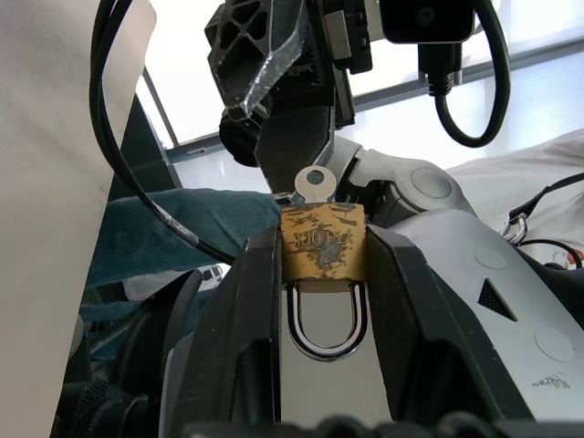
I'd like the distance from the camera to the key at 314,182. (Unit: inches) Approx. 4.6 in
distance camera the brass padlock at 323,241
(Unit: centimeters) Approx. 9.1 cm
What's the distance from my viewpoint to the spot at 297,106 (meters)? Approx. 0.176 m
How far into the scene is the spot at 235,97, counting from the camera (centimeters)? Approx. 9.9 cm
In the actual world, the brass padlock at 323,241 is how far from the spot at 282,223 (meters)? Approx. 0.013 m
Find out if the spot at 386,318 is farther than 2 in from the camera Yes
